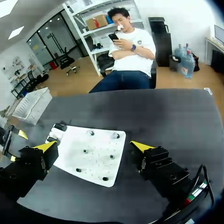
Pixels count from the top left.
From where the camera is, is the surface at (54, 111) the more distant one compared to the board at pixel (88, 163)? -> yep
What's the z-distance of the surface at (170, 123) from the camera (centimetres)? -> I'd say 25.6 centimetres.
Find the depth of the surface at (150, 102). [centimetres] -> Close to 32.5 centimetres.
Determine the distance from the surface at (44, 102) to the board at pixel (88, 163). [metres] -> I get 0.458 metres.
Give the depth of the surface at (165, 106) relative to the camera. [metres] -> Roughly 0.297 metres.
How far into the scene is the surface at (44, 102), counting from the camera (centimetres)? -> 48.1 centimetres, roughly.
